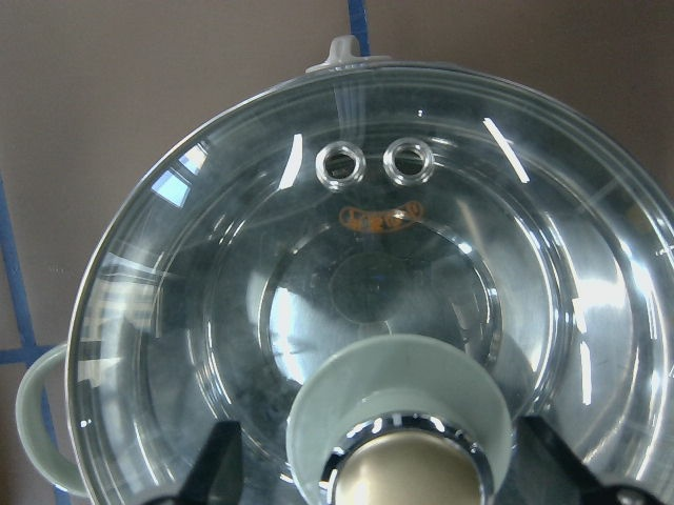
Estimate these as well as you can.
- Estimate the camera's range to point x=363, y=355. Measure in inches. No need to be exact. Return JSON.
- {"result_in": 6}
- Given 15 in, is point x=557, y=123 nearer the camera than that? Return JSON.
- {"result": true}
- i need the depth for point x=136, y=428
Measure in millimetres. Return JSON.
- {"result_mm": 195}
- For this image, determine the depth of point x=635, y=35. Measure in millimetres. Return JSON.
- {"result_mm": 284}
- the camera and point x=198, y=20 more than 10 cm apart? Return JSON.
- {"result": true}
